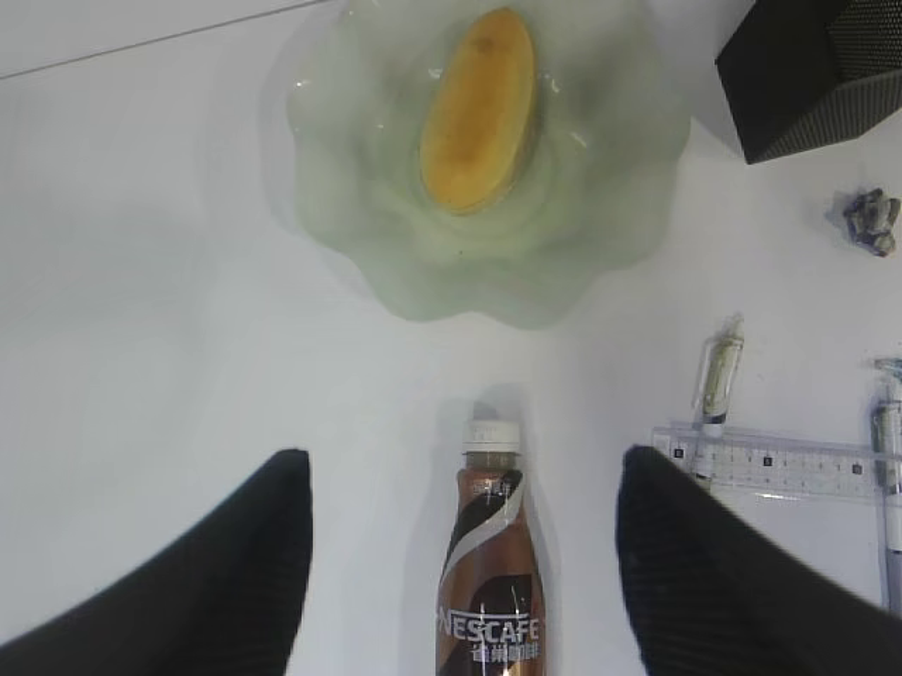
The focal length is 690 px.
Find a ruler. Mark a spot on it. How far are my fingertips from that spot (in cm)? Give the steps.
Where the fingertips would meet: at (465, 497), depth ≈ 12.0 cm
Ruler: at (756, 461), depth ≈ 40.1 cm
Ahead = object depth − fingertip depth = 40.1 − 12.0 = 28.1 cm
Right of the fingertips ≈ 17.2 cm
Down from the fingertips ≈ 5.3 cm
Total distance = √(ahead² + right² + down²) = √(28.1² + 17.2² + 5.3²) = 33.4 cm
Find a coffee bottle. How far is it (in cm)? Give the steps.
Position in the image: (489, 618)
Edges: (448, 548), (533, 548)
Span in pixels = 533 − 448 = 85 px
Physical span ≈ 4.4 cm
Distance = focal length × physical span / span in pixels = 690 × 4.4 / 85 = 35.7 cm
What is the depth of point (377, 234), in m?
0.403
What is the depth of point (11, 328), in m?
0.428
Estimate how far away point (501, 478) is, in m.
0.369
